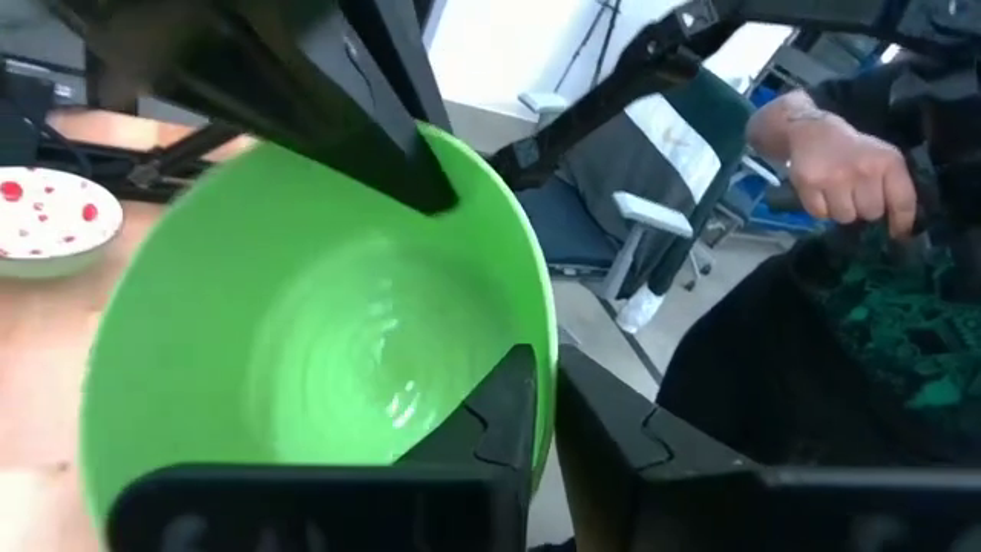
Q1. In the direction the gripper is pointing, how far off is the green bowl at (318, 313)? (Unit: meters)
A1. Approximately 0.048 m.

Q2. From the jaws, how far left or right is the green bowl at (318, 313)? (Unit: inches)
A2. Left by 2.6 in.

